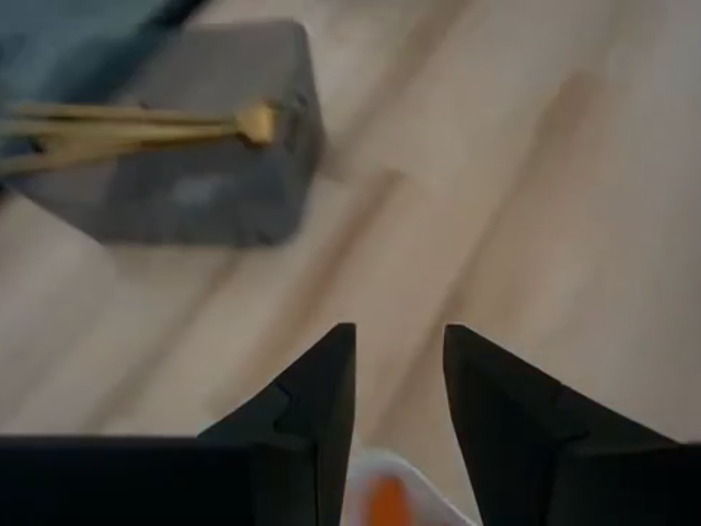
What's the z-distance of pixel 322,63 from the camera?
approximately 16.3 in
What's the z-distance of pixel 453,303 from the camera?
approximately 11.1 in
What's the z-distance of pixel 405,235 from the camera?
approximately 12.2 in
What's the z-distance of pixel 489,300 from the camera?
approximately 10.9 in
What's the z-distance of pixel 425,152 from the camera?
approximately 13.5 in
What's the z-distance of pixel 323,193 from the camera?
approximately 13.4 in
